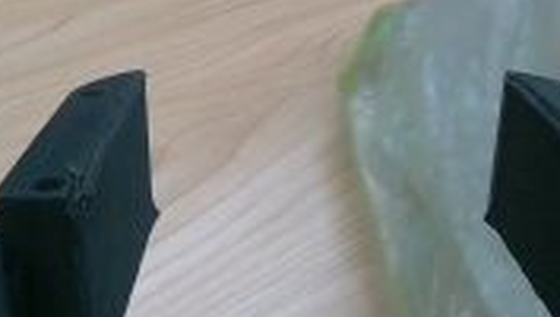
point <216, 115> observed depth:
11.3in
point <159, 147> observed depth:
10.6in
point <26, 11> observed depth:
12.7in
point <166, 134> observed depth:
10.9in
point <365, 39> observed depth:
12.1in
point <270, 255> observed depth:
9.5in
